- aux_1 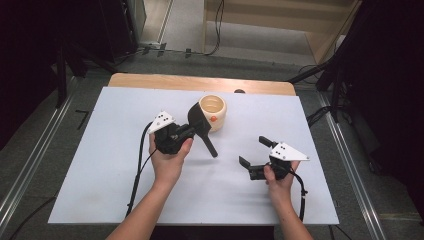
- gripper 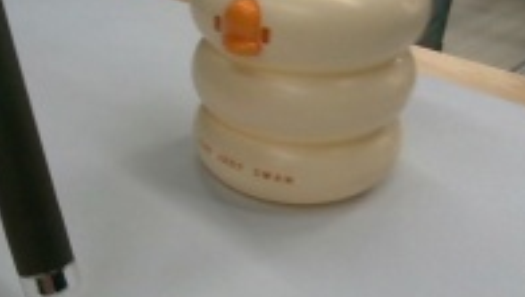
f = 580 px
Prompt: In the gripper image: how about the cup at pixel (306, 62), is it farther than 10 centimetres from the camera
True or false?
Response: true

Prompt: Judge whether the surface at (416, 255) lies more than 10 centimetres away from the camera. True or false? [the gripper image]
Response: true

